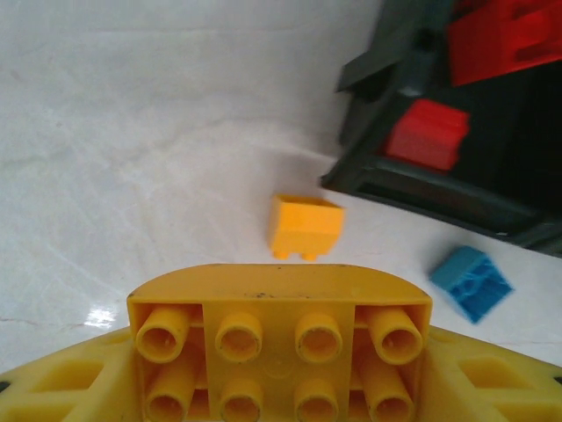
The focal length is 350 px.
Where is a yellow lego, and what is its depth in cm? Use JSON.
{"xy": [305, 224], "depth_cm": 16.4}
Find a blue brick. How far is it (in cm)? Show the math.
Pixel: (467, 276)
Opposite edges: (448, 256), (493, 306)
Span in pixels = √((493 - 448)² + (306 - 256)²) = 67 px
Actual span ≈ 3.8 cm
Depth = focal length × actual span / span in pixels = 350 × 3.8 / 67 = 19.9 cm
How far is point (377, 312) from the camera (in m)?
0.072
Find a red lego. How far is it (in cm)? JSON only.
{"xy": [504, 37], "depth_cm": 15.7}
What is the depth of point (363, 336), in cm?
7.7
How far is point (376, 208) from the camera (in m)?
0.202
